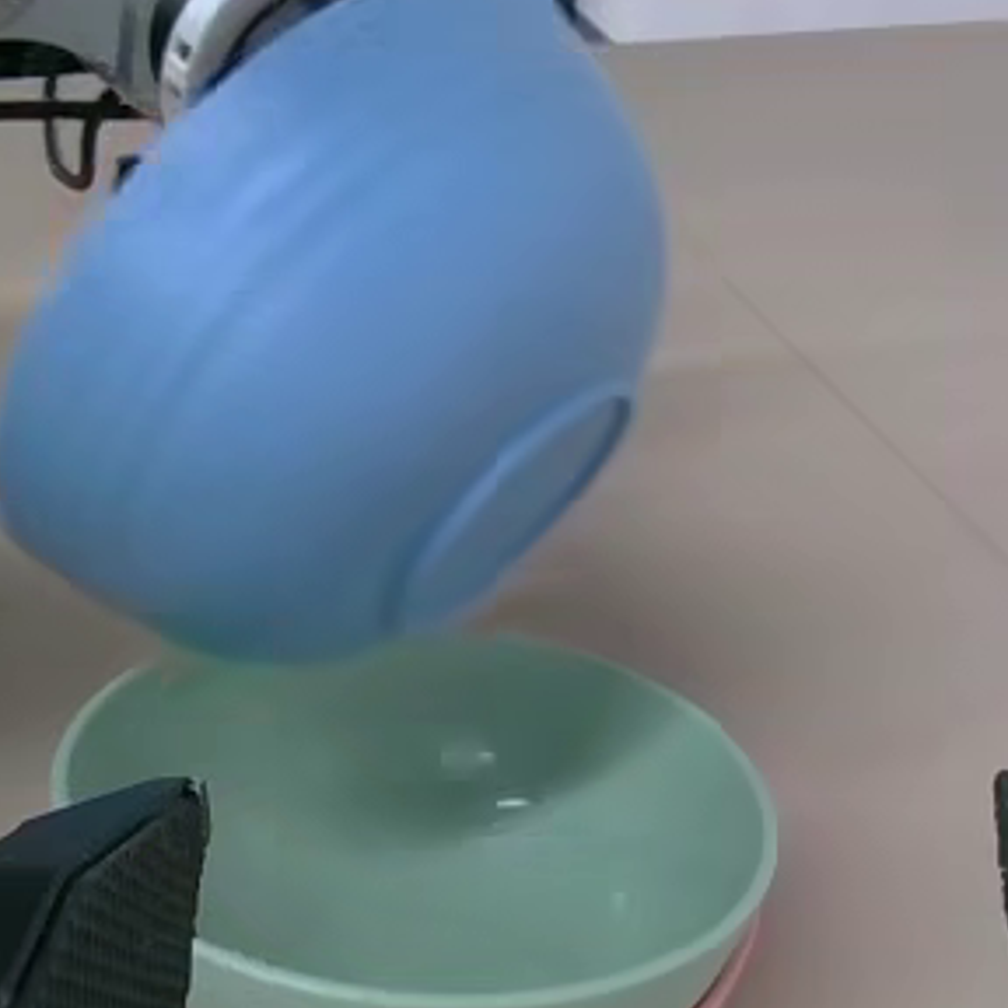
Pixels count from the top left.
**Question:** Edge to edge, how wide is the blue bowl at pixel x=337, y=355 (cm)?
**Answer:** roughly 12.9 centimeters

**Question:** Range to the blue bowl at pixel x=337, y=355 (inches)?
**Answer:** 8.6 inches, roughly.

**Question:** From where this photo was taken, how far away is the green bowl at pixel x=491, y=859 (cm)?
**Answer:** Depth: 32.9 centimeters.

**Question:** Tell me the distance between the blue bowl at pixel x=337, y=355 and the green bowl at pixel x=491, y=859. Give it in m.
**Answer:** Estimated: 0.148 meters.

